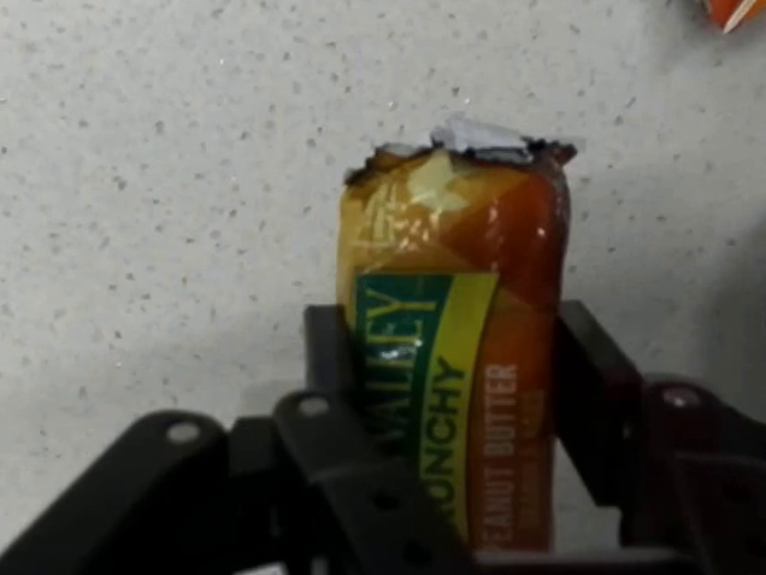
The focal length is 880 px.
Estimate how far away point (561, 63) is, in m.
0.266
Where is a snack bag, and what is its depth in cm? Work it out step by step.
Position in the image: (452, 240)
Edges: (350, 329), (551, 340)
Apparent size = √((551 - 350)² + (340 - 329)²) = 201 px
True size ≈ 3.5 cm
Distance from the camera = focal length · true size / apparent size = 880 · 3.5 / 201 = 15.3 cm
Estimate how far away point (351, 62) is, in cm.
26.2
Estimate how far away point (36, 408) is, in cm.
27.9
